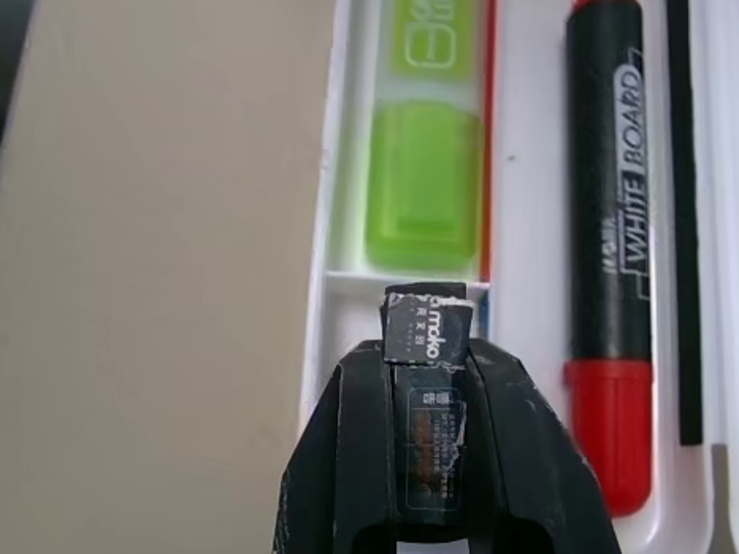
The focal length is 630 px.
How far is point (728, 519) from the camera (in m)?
0.14
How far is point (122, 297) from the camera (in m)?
0.14
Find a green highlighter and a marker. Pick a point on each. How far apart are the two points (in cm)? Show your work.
Green highlighter: at (424, 200), depth ≈ 14.3 cm
Marker: at (611, 254), depth ≈ 13.8 cm
Gap in the image plane ≈ 4.3 cm
Depth gap = 14.3 - 13.8 = 0.5 cm
Distance = √(gap in the image plane² + depth gap²) = √(4.3² + 0.5²) = 4.3 cm
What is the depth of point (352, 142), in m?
0.15
